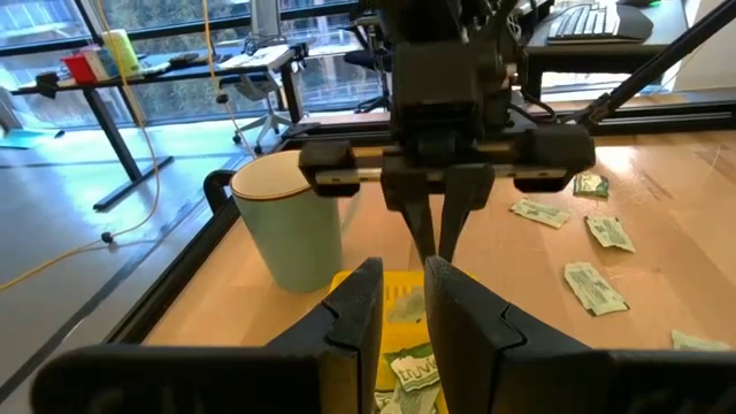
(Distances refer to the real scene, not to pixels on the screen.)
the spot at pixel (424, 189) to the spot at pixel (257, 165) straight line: 7 in
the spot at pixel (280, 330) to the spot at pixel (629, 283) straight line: 13 in
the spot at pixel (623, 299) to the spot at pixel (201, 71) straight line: 72 in
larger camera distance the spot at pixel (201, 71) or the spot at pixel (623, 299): The spot at pixel (201, 71)
